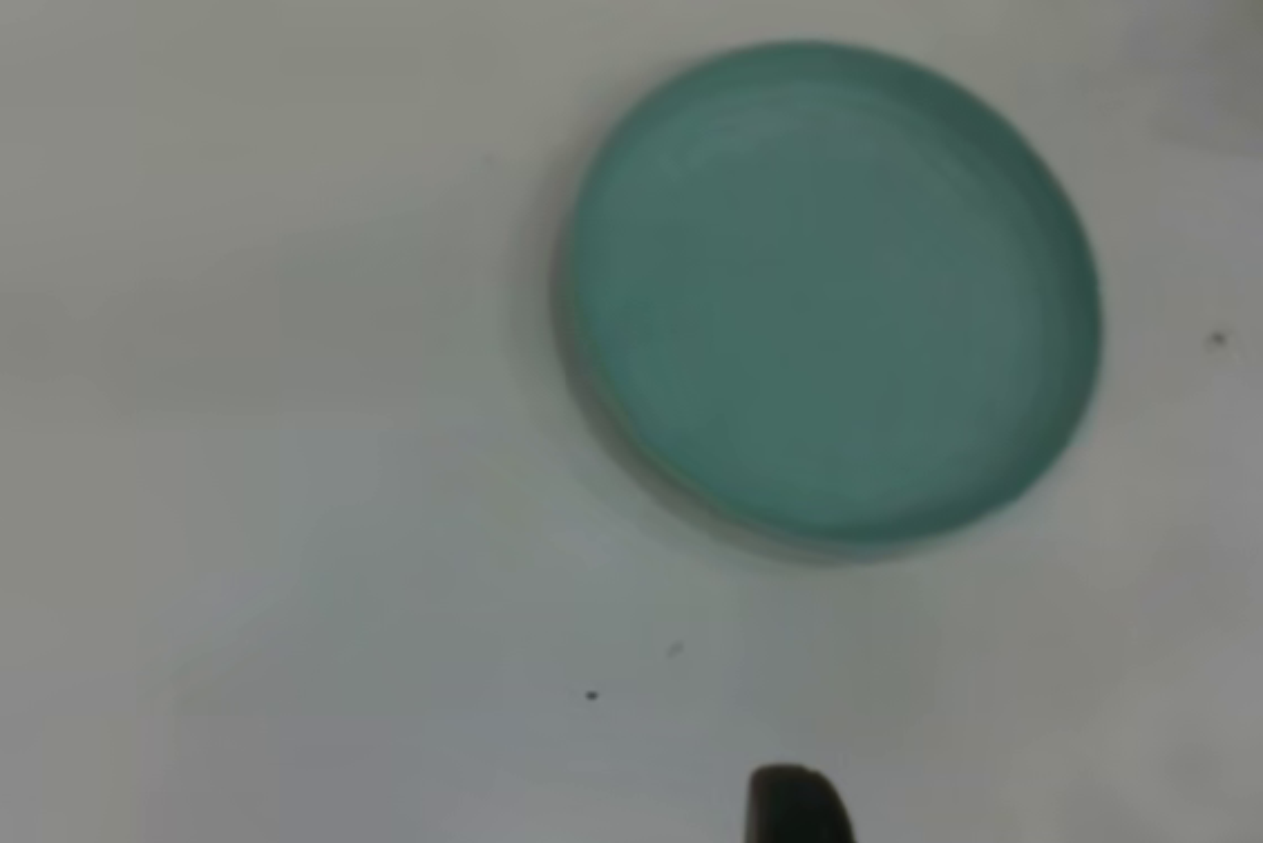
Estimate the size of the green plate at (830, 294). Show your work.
Actual size ~ 20.3 cm
Opposite edges: (597, 152), (1068, 441)
Apparent size = sqrt((1068 - 597)**2 + (441 - 152)**2) = 553 px
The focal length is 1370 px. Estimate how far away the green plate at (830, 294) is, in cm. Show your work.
Distance from the camera = focal length * actual size / apparent size = 1370 * 20.3 / 553 = 50.3 cm
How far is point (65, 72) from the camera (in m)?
0.500
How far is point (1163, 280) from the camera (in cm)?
54.3
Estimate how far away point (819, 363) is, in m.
0.512
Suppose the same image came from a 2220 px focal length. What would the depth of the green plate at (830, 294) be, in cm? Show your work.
Distance from the camera = focal length * actual size / apparent size = 2220 * 20.3 / 553 = 81.5 cm
